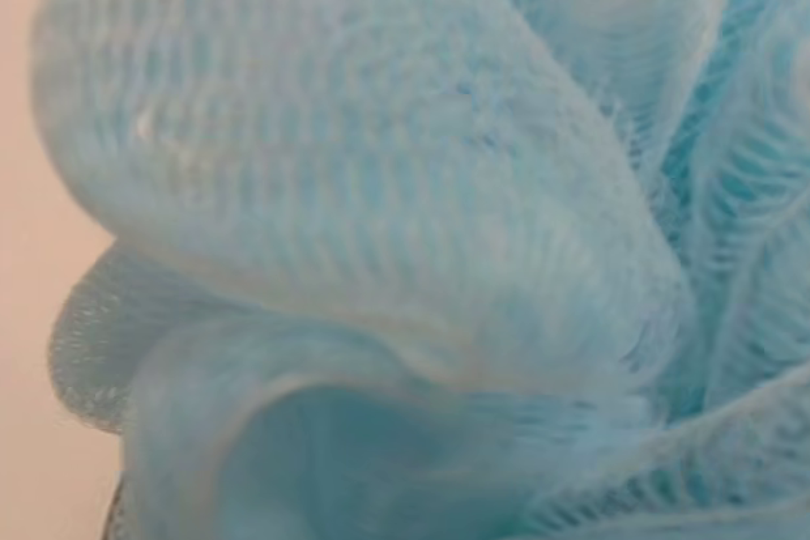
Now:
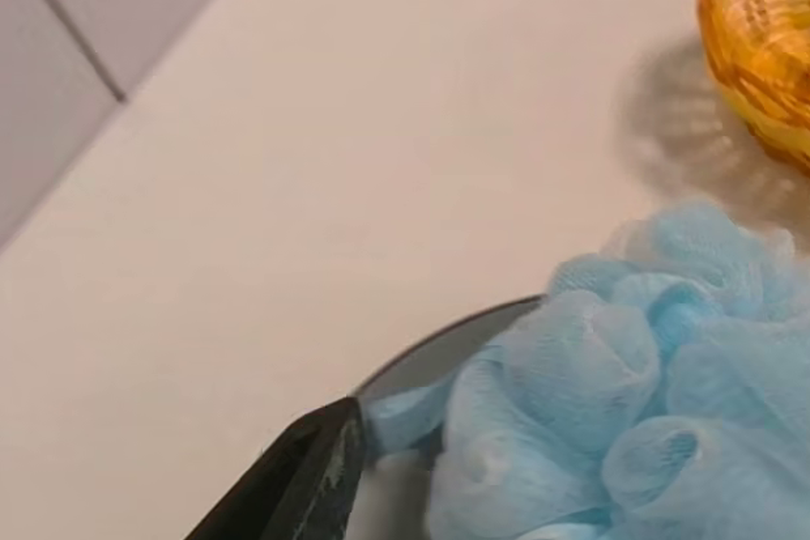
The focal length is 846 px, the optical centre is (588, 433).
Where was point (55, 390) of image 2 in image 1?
out of view
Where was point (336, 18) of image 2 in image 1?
out of view
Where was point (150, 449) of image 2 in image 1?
out of view
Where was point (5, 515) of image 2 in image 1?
out of view
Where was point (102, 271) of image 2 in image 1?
out of view
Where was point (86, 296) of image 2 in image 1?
out of view
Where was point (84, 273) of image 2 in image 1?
out of view
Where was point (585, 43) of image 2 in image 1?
out of view
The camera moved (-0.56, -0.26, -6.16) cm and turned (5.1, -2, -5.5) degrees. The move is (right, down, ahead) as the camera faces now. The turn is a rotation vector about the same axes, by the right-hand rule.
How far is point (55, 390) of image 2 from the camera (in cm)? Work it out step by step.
Match in image 1: out of view, so can't triangulate
Estimated depth ≈ 32.2 cm
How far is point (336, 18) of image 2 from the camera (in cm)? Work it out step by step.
Match in image 1: out of view, so can't triangulate
Estimated depth ≈ 39.7 cm
